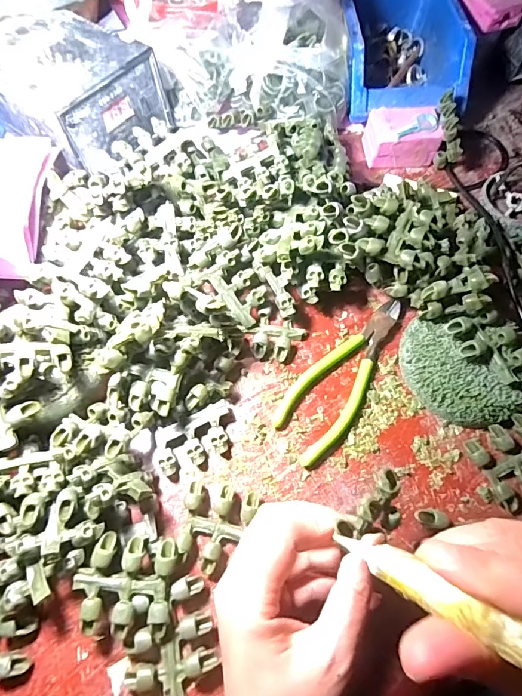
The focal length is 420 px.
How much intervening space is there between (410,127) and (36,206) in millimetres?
354

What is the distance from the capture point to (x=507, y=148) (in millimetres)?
464

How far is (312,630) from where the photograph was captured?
0.675 feet

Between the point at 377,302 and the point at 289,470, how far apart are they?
169 mm

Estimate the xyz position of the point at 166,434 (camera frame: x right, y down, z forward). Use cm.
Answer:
(-7.1, 6.6, 31.6)

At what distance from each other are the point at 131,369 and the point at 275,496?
0.144m

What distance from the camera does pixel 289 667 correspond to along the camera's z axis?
0.195m

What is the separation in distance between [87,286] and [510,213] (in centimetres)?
40.5

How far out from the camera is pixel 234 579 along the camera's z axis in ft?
0.732

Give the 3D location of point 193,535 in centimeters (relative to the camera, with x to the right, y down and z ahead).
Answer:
(-4.7, 13.2, 29.3)

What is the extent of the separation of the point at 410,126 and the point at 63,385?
1.296 feet

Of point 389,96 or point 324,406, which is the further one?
point 389,96

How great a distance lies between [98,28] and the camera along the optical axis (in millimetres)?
387

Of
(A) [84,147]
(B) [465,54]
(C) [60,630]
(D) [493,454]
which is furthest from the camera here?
(B) [465,54]

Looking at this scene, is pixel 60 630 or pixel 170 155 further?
pixel 170 155

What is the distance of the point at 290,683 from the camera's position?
0.630 ft

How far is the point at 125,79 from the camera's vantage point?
0.373 m

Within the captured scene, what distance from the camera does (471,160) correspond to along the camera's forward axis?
45.0cm

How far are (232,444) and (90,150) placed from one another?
0.295 metres

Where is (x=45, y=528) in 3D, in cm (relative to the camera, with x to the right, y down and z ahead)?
(-13.9, 11.6, 26.8)

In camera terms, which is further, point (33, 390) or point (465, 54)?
point (465, 54)

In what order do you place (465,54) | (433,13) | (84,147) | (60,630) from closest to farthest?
(60,630) < (84,147) < (465,54) < (433,13)

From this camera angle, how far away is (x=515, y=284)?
1.226ft
